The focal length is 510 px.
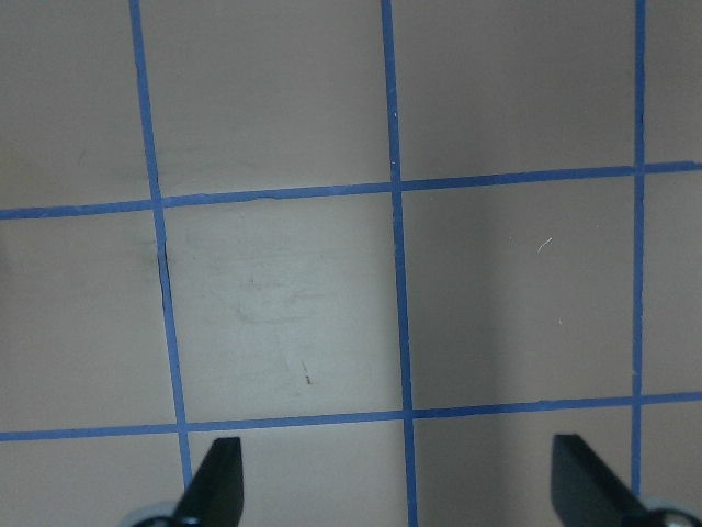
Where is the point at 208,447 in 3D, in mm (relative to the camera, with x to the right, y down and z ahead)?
(-156, 196, 540)

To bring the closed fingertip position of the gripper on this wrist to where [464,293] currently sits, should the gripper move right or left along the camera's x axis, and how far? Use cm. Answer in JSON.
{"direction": "right", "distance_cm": 9.9}

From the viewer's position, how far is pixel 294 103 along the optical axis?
49.3 centimetres

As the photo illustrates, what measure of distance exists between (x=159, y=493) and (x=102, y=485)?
0.062m

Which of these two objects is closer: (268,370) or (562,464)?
(562,464)

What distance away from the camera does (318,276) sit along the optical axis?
515 millimetres

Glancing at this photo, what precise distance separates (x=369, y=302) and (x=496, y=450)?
0.210 metres

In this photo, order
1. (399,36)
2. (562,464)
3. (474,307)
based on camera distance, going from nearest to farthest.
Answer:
(562,464), (399,36), (474,307)

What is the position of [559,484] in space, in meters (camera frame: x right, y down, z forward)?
(0.056, 0.061, 0.140)

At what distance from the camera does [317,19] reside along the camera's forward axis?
48.3 cm

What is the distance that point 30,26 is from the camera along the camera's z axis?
0.484 meters

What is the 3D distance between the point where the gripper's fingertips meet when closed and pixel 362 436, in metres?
0.397

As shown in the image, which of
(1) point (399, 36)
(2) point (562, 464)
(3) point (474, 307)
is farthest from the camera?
(3) point (474, 307)

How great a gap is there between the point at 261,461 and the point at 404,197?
317 millimetres

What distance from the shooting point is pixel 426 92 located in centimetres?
49.1

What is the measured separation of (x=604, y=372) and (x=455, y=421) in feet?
0.533

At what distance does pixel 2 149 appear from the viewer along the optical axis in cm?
50.0

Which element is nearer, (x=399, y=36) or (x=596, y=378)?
(x=399, y=36)

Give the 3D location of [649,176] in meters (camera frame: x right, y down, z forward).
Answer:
(0.291, -0.085, 0.500)

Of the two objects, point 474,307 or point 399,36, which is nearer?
point 399,36

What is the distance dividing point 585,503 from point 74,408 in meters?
0.550

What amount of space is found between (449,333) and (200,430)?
28.2 centimetres

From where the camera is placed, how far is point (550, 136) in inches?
19.53

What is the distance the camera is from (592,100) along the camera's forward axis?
49.1 cm

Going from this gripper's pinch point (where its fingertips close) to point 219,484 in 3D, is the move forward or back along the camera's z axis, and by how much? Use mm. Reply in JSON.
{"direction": "back", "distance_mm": 38}

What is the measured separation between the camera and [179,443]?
53.9cm

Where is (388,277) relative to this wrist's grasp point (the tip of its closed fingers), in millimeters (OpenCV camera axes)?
(22, -44, 355)
